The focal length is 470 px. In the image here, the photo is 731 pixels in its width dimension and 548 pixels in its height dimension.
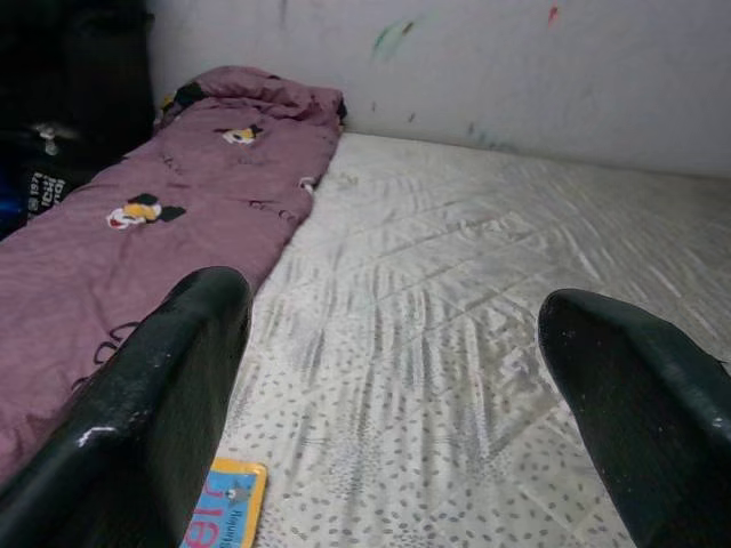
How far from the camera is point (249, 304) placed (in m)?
0.105

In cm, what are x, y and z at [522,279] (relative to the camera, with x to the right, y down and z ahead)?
(26.7, 0.8, 80.2)

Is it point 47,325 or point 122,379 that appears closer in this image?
point 122,379

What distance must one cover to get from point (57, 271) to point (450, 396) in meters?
0.559

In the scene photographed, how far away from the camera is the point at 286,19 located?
1.258m

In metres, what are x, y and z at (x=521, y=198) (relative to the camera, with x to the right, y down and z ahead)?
(0.368, -0.183, 1.110)

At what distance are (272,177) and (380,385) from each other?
1.888 ft

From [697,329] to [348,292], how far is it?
55.9 cm

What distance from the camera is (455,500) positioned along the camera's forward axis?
1.475ft

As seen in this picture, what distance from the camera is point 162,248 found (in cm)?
72.0

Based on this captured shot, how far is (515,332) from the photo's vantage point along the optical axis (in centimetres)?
67.8

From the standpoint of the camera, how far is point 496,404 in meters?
0.557

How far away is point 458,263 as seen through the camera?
822 millimetres

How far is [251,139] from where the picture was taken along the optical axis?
1.146 meters

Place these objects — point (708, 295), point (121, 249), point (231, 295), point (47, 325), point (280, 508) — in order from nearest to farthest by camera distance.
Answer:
1. point (231, 295)
2. point (280, 508)
3. point (47, 325)
4. point (121, 249)
5. point (708, 295)

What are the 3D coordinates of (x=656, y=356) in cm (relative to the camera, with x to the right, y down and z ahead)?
(4.2, 1.2, 6.8)

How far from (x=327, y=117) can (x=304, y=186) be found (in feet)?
1.285

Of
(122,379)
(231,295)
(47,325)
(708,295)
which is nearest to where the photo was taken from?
(122,379)

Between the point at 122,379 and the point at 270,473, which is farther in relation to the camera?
the point at 270,473

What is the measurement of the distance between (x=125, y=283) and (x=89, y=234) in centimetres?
17.1

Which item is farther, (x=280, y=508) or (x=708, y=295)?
(x=708, y=295)

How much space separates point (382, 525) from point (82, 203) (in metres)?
0.742

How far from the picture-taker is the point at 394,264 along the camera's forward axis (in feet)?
2.612
